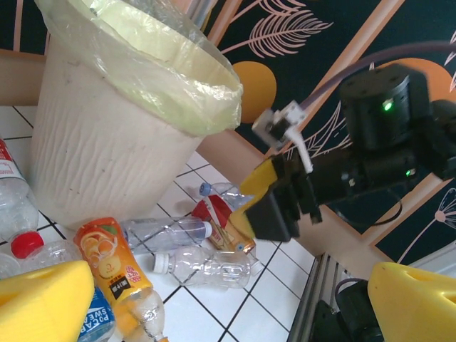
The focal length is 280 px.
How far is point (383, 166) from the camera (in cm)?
28.5
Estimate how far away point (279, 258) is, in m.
0.678
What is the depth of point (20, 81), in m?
0.561
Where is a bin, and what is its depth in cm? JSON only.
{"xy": [137, 87], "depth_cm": 30.0}
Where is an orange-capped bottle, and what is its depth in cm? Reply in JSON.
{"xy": [137, 306], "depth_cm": 34.8}
